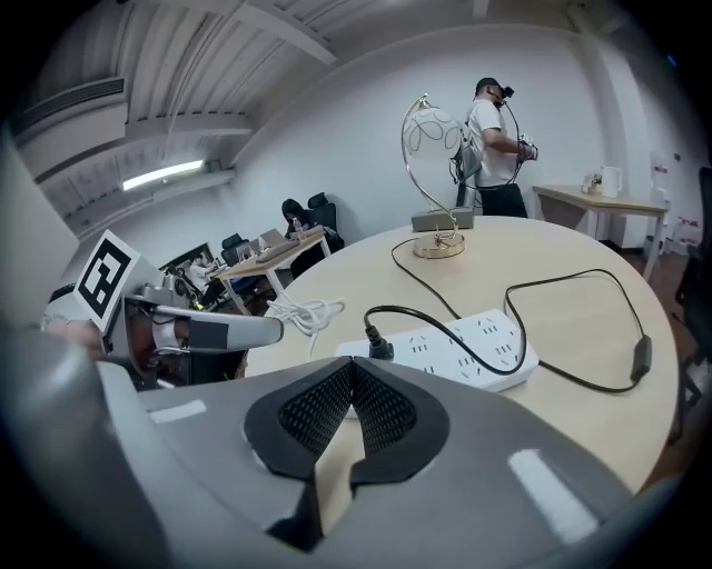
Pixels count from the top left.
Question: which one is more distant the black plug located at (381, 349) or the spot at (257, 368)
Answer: the spot at (257, 368)

